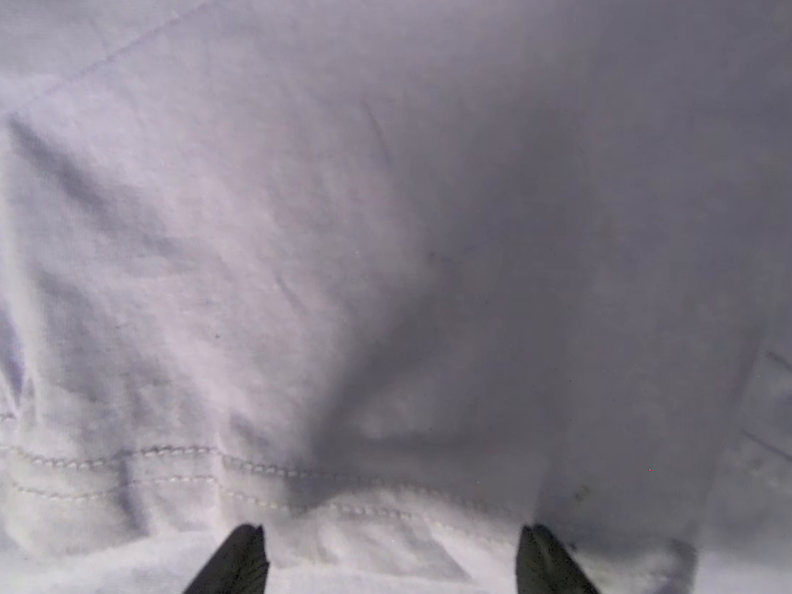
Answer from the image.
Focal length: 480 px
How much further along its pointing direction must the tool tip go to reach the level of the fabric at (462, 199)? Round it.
3 cm.
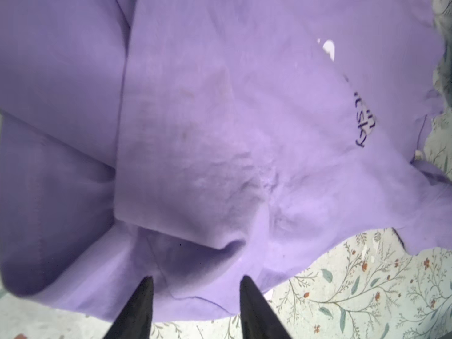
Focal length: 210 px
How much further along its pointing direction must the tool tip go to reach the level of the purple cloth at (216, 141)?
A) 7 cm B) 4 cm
A
